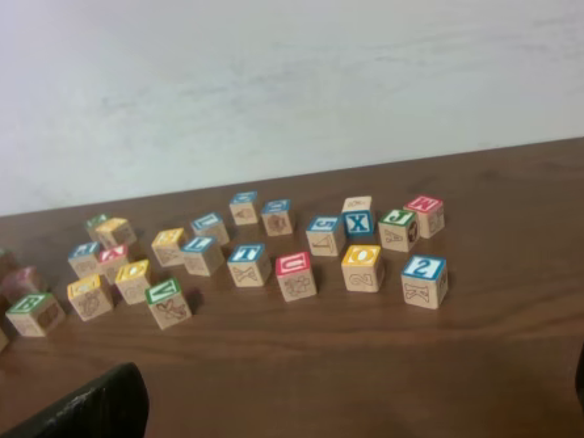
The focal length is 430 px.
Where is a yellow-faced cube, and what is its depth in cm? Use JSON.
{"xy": [91, 297], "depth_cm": 41.1}
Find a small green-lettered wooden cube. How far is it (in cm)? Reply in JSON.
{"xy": [166, 300], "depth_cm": 37.7}
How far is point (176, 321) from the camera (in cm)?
38.9
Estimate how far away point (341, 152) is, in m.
0.61
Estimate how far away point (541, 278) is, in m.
0.35
